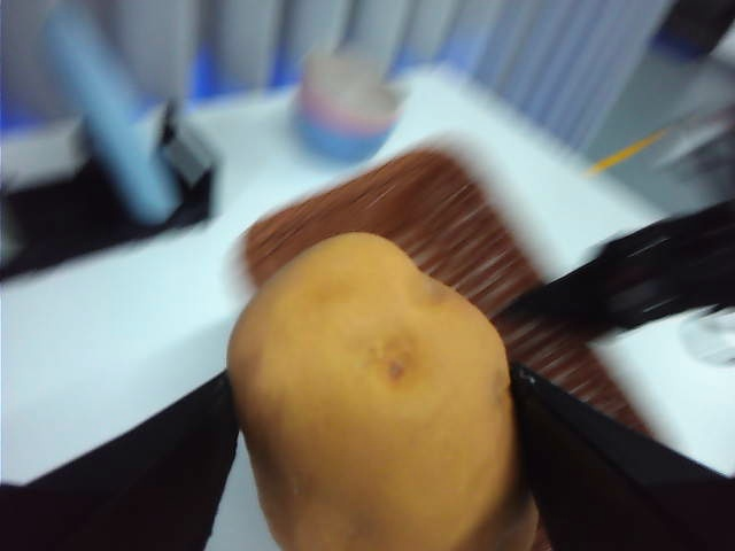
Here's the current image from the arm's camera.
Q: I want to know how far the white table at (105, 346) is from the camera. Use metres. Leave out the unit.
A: 0.449
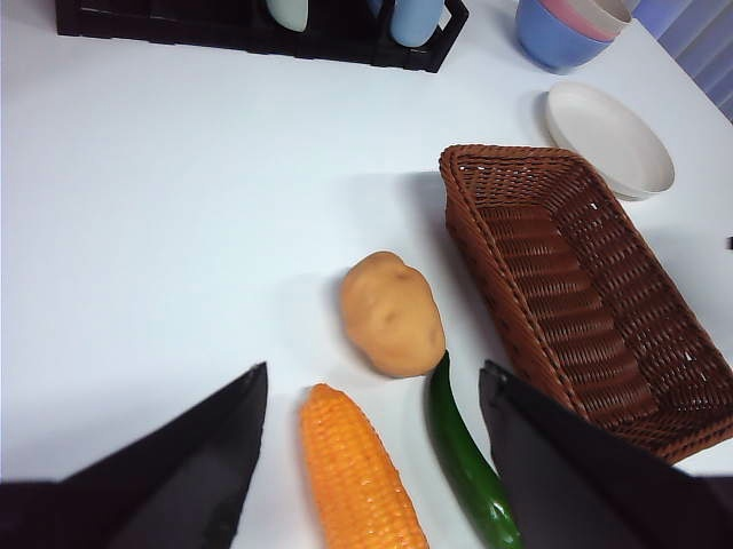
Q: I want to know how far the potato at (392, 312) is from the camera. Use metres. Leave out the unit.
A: 0.338
